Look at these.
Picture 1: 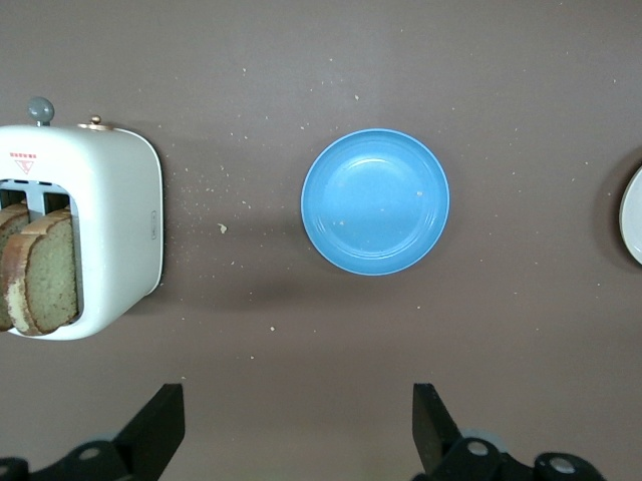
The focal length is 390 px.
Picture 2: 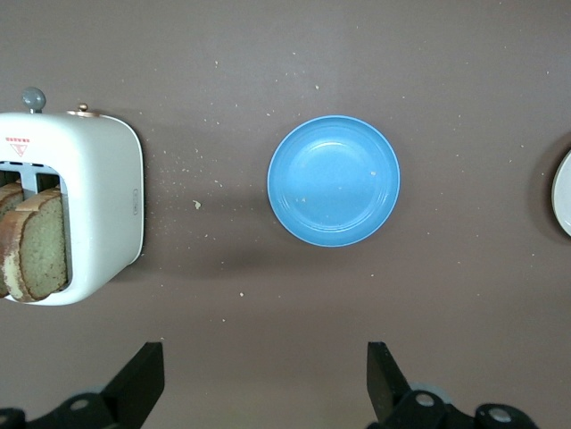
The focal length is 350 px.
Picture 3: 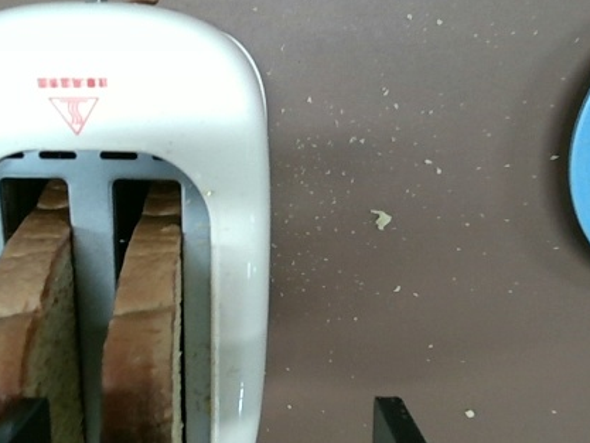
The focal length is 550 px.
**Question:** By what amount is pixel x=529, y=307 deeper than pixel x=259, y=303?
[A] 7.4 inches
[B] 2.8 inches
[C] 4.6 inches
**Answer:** A

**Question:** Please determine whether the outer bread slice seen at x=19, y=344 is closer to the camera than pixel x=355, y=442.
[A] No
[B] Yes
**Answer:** B

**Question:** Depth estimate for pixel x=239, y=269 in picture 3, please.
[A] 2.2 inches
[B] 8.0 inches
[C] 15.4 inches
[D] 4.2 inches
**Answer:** B

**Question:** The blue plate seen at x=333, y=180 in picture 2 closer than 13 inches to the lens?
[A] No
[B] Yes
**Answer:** A

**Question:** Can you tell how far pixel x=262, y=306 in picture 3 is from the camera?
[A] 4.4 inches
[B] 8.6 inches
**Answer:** B

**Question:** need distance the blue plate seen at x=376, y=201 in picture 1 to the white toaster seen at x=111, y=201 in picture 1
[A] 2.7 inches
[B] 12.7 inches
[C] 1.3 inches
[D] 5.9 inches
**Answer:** B

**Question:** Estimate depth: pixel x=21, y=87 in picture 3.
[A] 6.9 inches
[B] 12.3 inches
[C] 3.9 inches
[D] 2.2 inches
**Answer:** A

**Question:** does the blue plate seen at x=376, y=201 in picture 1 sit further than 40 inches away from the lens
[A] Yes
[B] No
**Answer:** B

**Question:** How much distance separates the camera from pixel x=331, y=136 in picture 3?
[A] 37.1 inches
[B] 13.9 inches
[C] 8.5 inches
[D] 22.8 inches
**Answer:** B

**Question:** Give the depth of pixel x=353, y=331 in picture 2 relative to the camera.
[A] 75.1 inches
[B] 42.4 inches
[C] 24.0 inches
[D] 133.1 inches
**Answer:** C

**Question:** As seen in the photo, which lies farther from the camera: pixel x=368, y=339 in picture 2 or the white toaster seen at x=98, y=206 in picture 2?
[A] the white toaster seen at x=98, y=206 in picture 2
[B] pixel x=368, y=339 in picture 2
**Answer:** B

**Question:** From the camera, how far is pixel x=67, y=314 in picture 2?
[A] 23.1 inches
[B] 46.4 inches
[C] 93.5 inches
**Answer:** A

